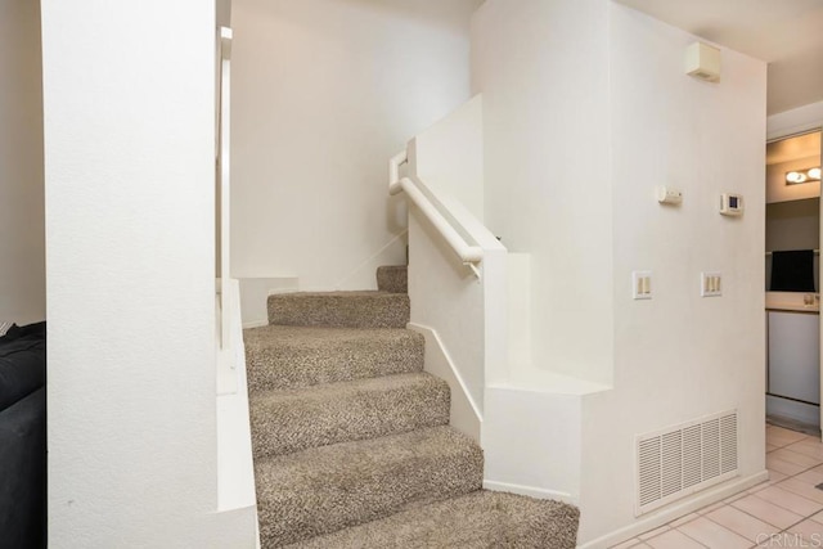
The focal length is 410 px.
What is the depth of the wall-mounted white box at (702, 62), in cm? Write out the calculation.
Opposite edges: (702, 42), (702, 79)
True span ~ 17.6 cm
Span in the image = 79 - 42 = 37 px
Distance from the camera = focal length * true span / span in the image = 410 * 17.6 / 37 = 195.0 cm
